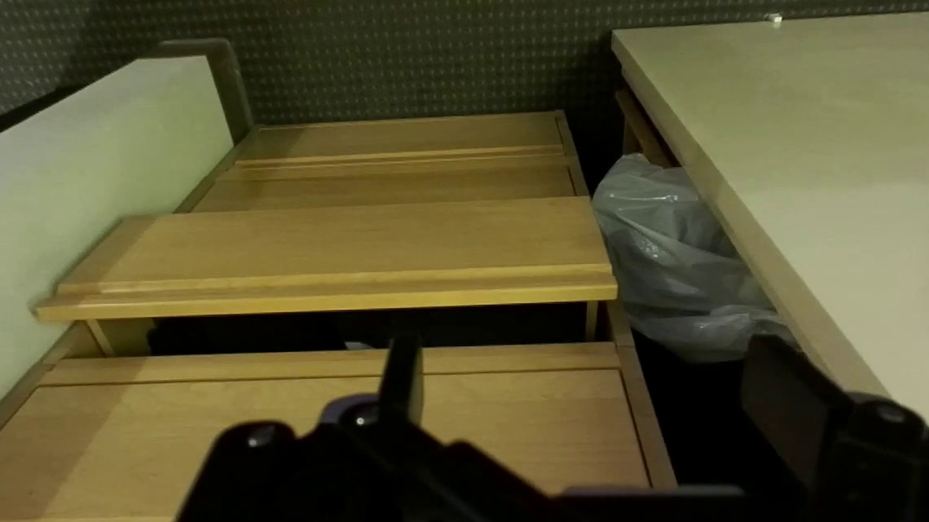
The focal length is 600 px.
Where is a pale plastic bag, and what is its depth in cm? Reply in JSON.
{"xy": [699, 308], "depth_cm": 76.1}
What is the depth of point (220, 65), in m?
1.14
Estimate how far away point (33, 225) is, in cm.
66.1
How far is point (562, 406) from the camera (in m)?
0.56
